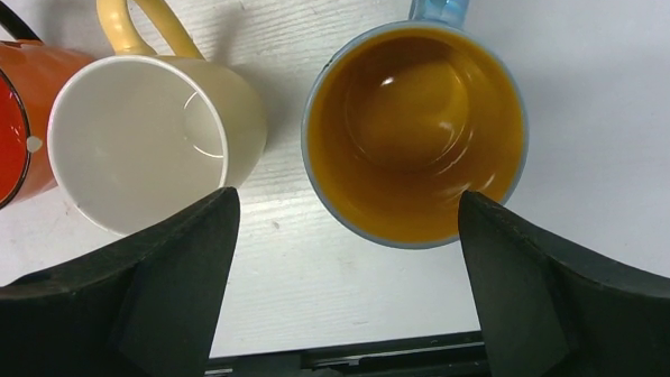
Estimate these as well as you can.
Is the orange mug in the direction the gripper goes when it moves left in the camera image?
Yes.
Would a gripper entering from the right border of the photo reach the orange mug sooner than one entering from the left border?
No.
